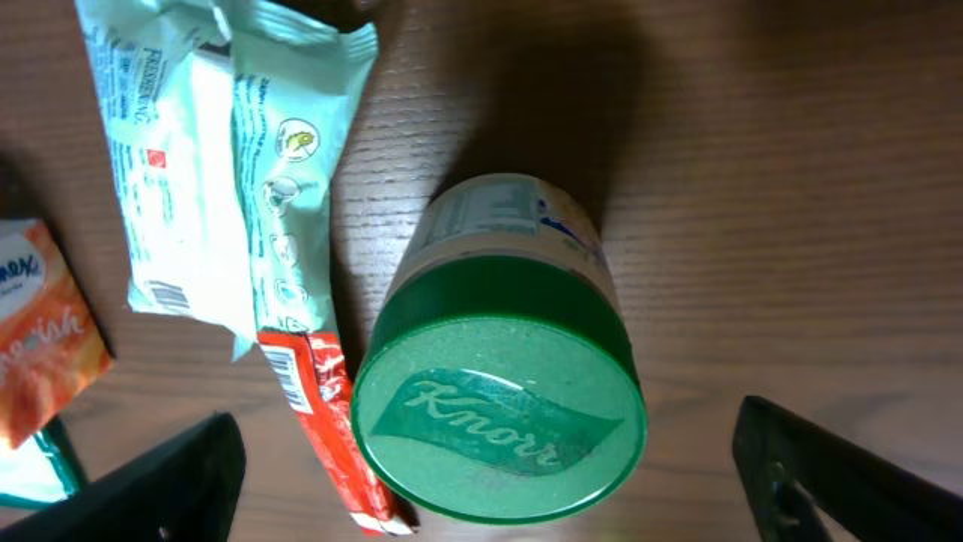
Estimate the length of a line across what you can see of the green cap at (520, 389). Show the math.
Actual size ≈ 6.0 cm
Edges: (355, 389), (638, 389)
Apparent size = 638 − 355 = 283 px
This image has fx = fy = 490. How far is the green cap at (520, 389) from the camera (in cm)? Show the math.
Depth = focal length × actual size / apparent size = 490 × 6.0 / 283 = 10.4 cm
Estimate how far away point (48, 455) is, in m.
0.25
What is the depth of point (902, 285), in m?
0.17
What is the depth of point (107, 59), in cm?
12.7
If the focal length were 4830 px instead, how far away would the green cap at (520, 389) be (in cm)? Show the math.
Depth = focal length × actual size / apparent size = 4830 × 6.0 / 283 = 102.4 cm
